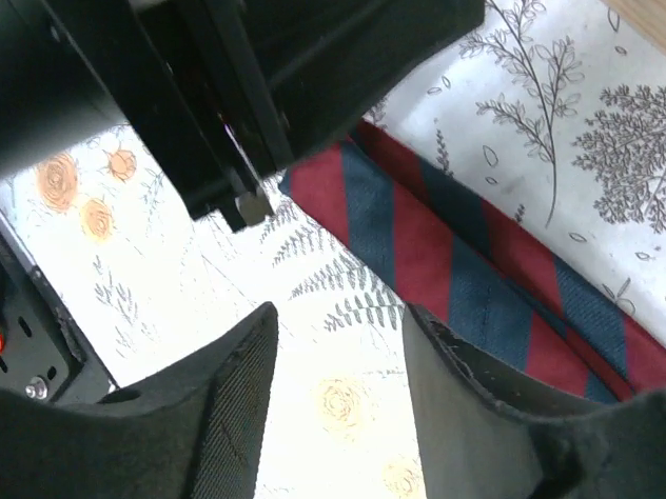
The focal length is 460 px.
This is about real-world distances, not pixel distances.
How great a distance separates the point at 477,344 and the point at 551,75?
0.103 metres

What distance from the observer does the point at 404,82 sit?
7.21 inches

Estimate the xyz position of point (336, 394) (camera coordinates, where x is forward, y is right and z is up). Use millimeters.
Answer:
(211, 2, -67)

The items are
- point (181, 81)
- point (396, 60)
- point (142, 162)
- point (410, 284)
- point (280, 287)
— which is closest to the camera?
point (181, 81)

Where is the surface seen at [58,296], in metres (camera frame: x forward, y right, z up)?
(0.287, -0.172, -0.030)

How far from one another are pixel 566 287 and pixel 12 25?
16.9 centimetres

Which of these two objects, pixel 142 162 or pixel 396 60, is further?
pixel 142 162

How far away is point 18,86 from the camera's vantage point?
75 mm

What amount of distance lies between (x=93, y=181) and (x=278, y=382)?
0.157 metres

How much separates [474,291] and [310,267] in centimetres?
7.4

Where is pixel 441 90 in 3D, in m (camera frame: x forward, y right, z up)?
(0.177, 0.042, 0.062)

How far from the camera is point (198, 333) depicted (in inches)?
9.51

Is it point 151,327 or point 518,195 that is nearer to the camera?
point 518,195

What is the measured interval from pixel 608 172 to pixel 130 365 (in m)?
0.259

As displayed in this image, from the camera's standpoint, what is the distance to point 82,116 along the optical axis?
3.39 inches

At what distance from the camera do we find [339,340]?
0.207 metres

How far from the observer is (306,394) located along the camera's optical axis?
0.714 ft

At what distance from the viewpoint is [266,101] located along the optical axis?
99 millimetres

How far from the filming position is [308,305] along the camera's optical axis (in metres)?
0.212

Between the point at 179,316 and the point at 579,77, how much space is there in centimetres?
21.4

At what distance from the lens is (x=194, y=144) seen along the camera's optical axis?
0.086 metres

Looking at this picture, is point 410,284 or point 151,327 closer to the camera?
point 410,284

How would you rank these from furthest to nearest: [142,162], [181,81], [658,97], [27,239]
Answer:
[27,239] > [142,162] > [658,97] > [181,81]
